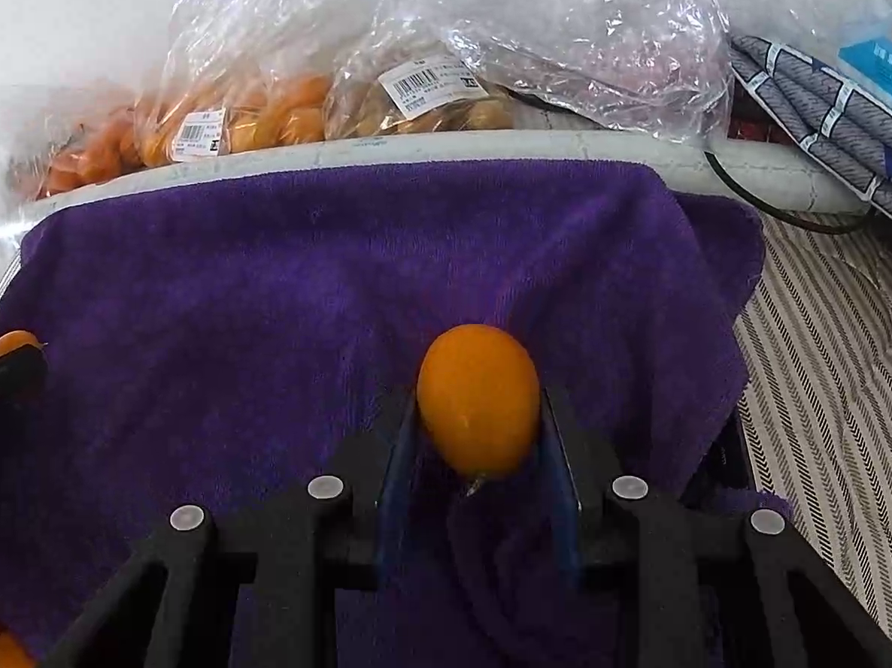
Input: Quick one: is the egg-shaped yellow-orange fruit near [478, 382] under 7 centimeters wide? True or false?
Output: True
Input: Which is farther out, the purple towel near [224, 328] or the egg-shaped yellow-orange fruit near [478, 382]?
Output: The purple towel
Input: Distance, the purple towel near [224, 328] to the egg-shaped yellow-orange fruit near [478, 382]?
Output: About 0.119 meters
